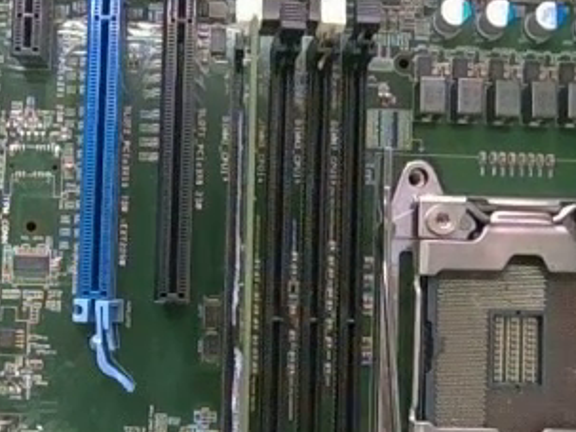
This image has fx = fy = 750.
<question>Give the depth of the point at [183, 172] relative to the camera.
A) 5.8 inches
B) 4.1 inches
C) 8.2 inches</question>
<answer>C) 8.2 inches</answer>
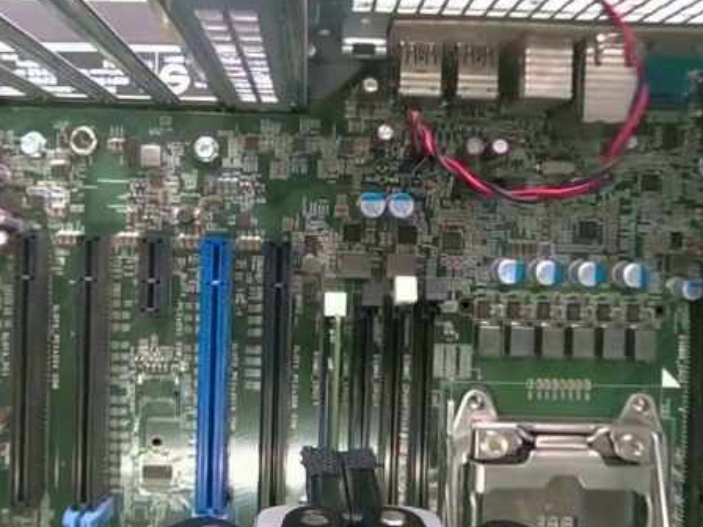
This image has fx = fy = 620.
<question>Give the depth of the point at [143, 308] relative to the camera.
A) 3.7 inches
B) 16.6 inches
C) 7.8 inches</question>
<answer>C) 7.8 inches</answer>
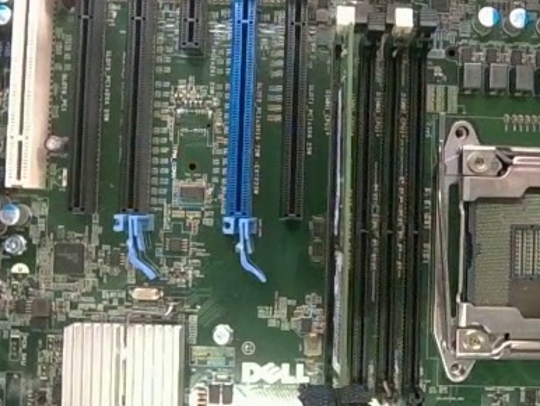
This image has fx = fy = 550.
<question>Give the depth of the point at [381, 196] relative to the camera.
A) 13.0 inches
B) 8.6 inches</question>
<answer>B) 8.6 inches</answer>
